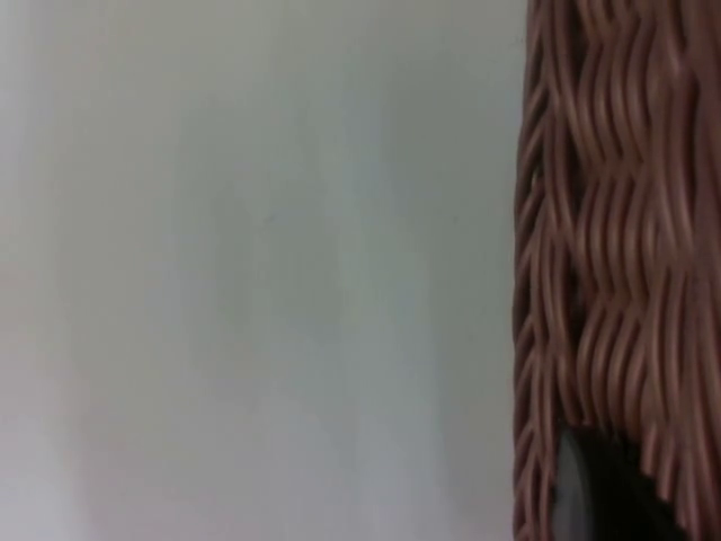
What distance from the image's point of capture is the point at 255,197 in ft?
0.760

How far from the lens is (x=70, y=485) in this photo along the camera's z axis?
0.202 metres

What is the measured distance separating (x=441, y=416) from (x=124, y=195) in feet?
0.458

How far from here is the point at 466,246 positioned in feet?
0.901

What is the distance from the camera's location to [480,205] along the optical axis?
279mm

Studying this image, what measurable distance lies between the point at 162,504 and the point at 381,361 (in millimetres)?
88

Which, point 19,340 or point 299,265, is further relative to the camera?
point 299,265

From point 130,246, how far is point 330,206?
0.230ft

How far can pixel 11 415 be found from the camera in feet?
0.640

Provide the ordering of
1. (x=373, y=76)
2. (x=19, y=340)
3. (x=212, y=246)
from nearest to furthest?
(x=19, y=340), (x=212, y=246), (x=373, y=76)

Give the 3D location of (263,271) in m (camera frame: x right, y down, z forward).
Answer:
(-0.034, -0.004, 0.232)

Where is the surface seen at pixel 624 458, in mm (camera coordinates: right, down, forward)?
(47, 32, 127)

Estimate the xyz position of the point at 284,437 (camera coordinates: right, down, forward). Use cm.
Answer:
(-2.7, 5.2, 23.4)

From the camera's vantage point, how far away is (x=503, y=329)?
0.281m

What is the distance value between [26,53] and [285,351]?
119 millimetres

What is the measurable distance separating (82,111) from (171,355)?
0.078m

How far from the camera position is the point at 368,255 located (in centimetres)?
25.2

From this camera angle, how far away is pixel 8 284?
196 mm

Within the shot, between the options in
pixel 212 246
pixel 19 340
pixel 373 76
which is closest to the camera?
pixel 19 340

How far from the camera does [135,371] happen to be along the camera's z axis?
0.694 feet

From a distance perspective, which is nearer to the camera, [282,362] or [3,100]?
[3,100]

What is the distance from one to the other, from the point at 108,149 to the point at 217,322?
6.3cm
